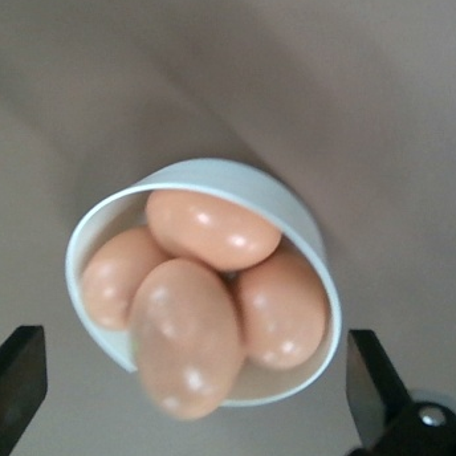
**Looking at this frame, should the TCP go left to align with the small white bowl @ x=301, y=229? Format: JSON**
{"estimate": false}

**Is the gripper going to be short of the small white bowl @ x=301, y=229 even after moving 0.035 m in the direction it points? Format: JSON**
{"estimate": true}

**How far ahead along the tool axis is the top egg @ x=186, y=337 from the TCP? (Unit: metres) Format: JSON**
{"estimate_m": 0.028}

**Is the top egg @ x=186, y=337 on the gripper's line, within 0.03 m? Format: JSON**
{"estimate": true}

